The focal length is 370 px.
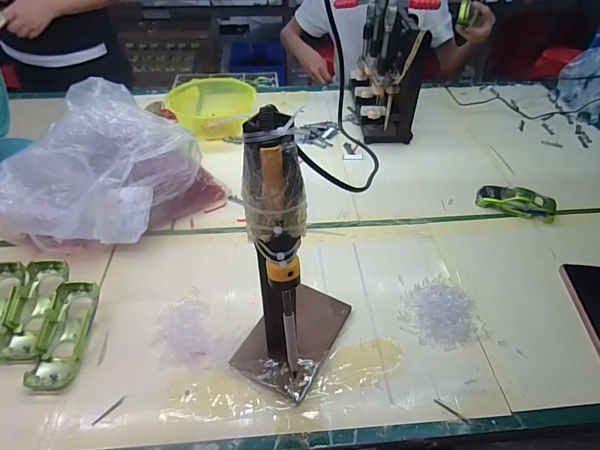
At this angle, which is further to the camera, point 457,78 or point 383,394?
point 457,78

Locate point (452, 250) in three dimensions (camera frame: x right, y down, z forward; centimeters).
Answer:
(24.7, 4.2, 59.3)

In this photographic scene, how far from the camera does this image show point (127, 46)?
212.6cm

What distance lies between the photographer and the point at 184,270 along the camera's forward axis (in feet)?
1.884

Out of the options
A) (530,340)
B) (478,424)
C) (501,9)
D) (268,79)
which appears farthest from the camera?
(501,9)

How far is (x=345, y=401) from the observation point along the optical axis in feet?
1.408

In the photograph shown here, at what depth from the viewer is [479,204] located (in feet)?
2.170

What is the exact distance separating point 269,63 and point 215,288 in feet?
7.267

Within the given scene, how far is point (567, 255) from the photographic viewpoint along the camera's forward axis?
57.8 centimetres

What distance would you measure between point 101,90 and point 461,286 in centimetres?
62.8

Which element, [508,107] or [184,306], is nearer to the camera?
[184,306]

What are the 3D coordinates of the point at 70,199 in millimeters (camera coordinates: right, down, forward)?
(-285, -31, 468)

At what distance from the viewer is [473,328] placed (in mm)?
491

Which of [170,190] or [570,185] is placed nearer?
[170,190]

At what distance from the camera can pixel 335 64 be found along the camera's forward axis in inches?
54.16

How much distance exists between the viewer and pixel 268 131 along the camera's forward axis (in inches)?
10.11

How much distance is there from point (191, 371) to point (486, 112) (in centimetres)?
83.3

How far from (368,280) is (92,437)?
0.391 meters

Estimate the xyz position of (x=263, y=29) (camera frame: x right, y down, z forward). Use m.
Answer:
(-0.240, -1.303, 2.494)

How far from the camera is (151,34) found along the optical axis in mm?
2174

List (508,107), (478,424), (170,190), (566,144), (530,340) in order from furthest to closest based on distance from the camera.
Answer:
(508,107) > (566,144) > (170,190) > (530,340) > (478,424)

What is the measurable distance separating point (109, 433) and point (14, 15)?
983 millimetres

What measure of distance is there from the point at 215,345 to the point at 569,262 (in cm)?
55.0
